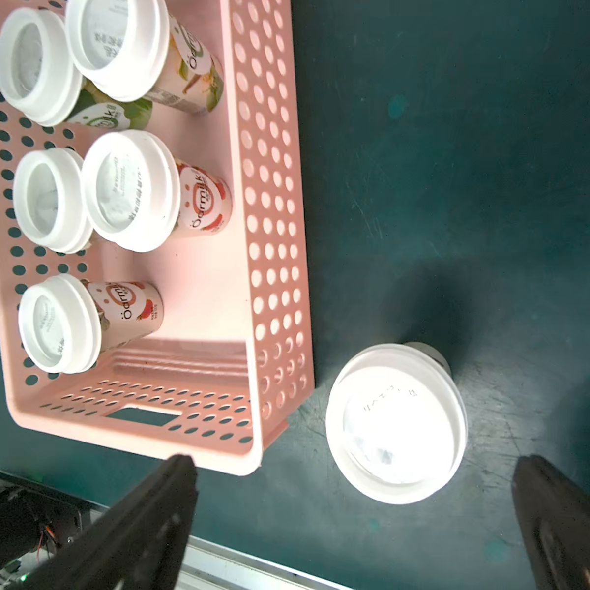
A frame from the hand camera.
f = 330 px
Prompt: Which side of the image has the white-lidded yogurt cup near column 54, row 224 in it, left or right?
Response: left

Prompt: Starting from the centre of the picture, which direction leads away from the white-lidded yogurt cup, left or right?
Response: right

